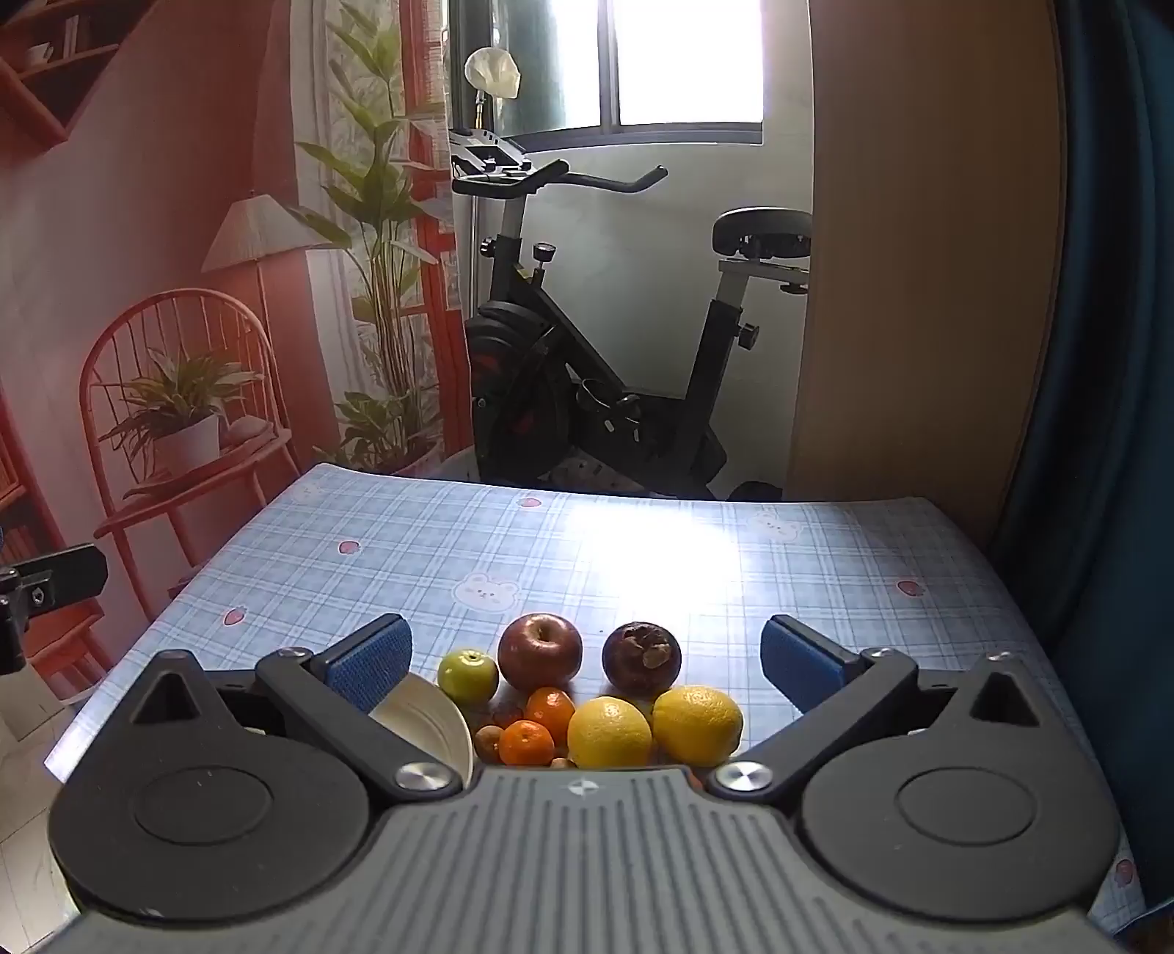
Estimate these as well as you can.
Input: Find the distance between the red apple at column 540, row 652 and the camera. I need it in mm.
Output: approx. 372 mm
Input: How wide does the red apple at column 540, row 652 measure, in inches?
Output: approx. 2.4 in
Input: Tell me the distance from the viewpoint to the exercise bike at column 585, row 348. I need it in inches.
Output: approx. 49.0 in
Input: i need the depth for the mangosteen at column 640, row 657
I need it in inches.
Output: approx. 14.4 in
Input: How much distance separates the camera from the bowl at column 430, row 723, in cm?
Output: approx. 35.3 cm
